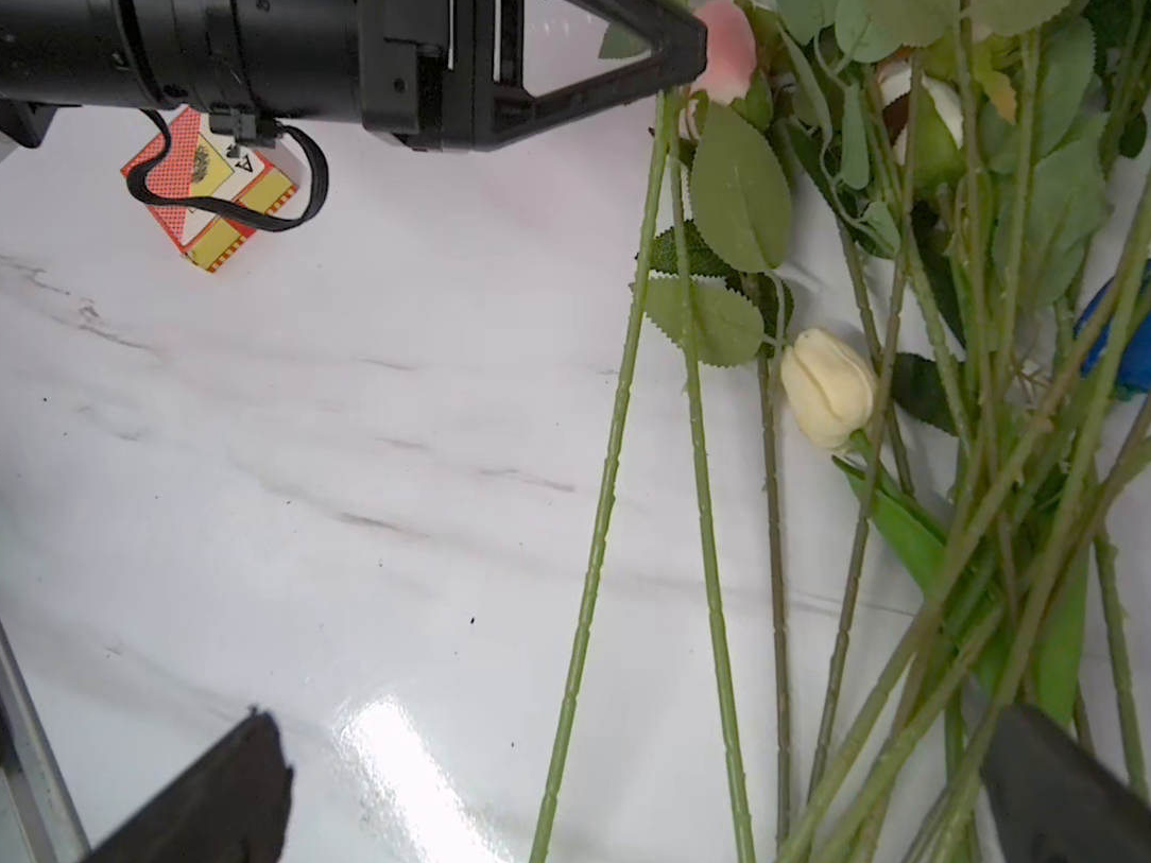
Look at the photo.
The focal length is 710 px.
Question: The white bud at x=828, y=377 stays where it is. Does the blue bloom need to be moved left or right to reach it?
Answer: Left

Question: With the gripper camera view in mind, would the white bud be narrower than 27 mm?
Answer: No

